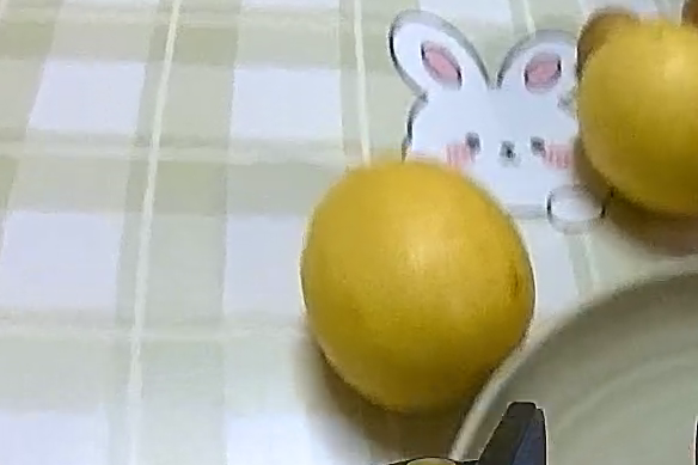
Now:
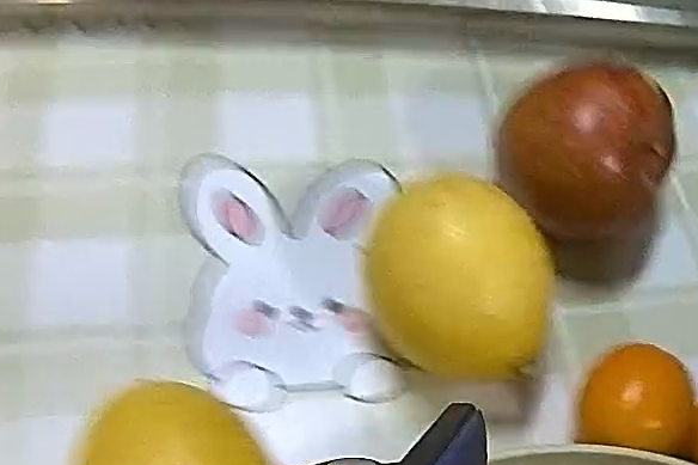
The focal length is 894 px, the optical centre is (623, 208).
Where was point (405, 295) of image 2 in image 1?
[623, 119]
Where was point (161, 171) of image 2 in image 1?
[363, 20]
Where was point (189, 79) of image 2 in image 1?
out of view
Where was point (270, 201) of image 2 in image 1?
[472, 55]
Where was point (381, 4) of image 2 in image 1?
out of view
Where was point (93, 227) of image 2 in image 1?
[298, 59]
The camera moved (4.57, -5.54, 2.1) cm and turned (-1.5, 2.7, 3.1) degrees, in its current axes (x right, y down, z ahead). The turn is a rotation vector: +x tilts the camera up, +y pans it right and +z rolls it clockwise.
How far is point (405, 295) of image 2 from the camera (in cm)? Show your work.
Same point in image 1: (623, 119)
Lens distortion: small
Without the rotation = (623, 119) rotated by (1.5, -2.7, -3.1) degrees = (575, 96)
Parallax in y = 96 - 295 = -199 px
Pixels from centre = 96 - 208 = -112 px
Depth = (focal length · move down - pixels from centre · move ahead) / parallax = (894 · (-5.54) - (-112) · 2.1) / (-199) = (-4952.76 - (-235.2)) / (-199) = -4717.56 / (-199) = 23.7 cm
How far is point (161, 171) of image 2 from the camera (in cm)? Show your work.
Same point in image 1: (363, 20)
Lens distortion: too large to triangulate
Depth ≈ 26.7 cm
